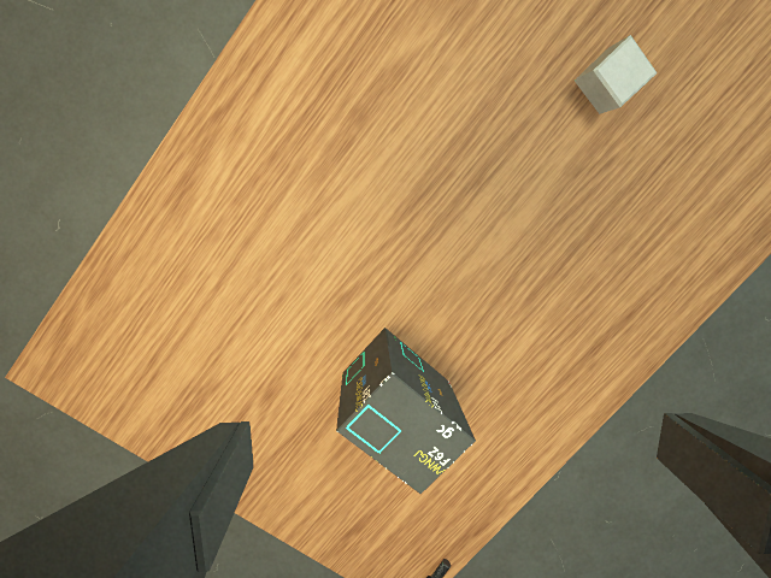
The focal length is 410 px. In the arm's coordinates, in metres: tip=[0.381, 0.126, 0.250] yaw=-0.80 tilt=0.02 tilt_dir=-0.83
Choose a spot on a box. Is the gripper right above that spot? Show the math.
Box: pixel (401, 412)
Where the gripper would land: (395, 274)
Offset right in the image: about -0.001 m
Offset up in the image: about -0.062 m
Image right, in the arm's axes = (cos(yaw), sin(yaw)) = (cos(-0.80), sin(-0.80)) = (0.697, -0.717)
Image up, in the arm's axes = (-sin(yaw), cos(yaw)) = (0.717, 0.697)
Move = offset right * image right + offset up * image up = -0.001 * (0.697, -0.717) + (-0.062) * (0.717, 0.697) = (-0.045, -0.042) m
New position = tip + move = (0.381, 0.126) + (-0.045, -0.042) = (0.336, 0.084) m
Distance to move = sqrt((-0.045)^2 + (-0.042)^2) = 0.062 m
Lined up (within 0.02 m)? 0.062 >= 0.02, so no
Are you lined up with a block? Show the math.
Block: pixel (616, 76)
Where the gripper would land: (395, 274)
Offset right in the image: about 0.127 m
Offset up in the image: about 0.121 m
Image right, in the arm's axes = (cos(yaw), sin(yaw)) = (cos(-0.80), sin(-0.80)) = (0.697, -0.717)
Image up, in the arm's axes = (-sin(yaw), cos(yaw)) = (0.717, 0.697)
Move = offset right * image right + offset up * image up = 0.127 * (0.697, -0.717) + 0.121 * (0.717, 0.697) = (0.175, -0.007) m
New position = tip + move = (0.381, 0.126) + (0.175, -0.007) = (0.556, 0.119) m
Distance to move = sqrt(0.175^2 + (-0.007)^2) = 0.175 m
Lined up (within 0.02 m)? 0.175 >= 0.02, so no
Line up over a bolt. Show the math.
Bolt: pixel (441, 570)
Where the gripper would land: (395, 274)
Offset right in the image: about 0.038 m
Offset up in the image: about -0.243 m
Image right, in the arm's axes = (cos(yaw), sin(yaw)) = (cos(-0.80), sin(-0.80)) = (0.697, -0.717)
Image up, in the arm's axes = (-sin(yaw), cos(yaw)) = (0.717, 0.697)
Move = offset right * image right + offset up * image up = 0.038 * (0.697, -0.717) + (-0.243) * (0.717, 0.697) = (-0.148, -0.197) m
New position = tip + move = (0.381, 0.126) + (-0.148, -0.197) = (0.233, -0.071) m
Distance to move = sqrt((-0.148)^2 + (-0.197)^2) = 0.246 m
Lined up already (within 0.02 m)? 0.246 >= 0.02, so no
